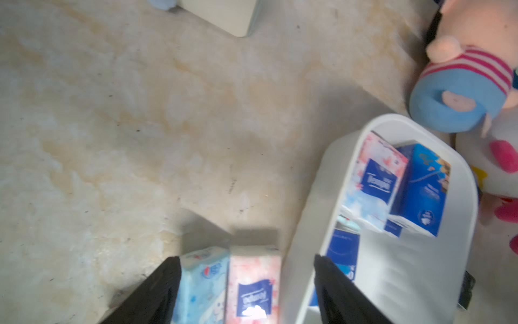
In tool terms, how much left/right and up/down until the tool tip points at the pink-and-white packet at (254, 267)? Reply in plain English.
Answer:
0.3 centimetres to the right and 6.6 centimetres down, then it's aligned.
vertical offset, wrist-cam image, gripper line to the white plastic rounded tub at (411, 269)
Tell me briefly.
Answer:
Jog 9.5 centimetres down.
Relative to the hand, does the white plastic rounded tub fall on the left or right? Tell me briefly.
Answer:
The white plastic rounded tub? right.
What forward advance puts the fingertips level with the white plastic rounded tub? Tell me briefly.
Answer:
Still 6.3 centimetres.
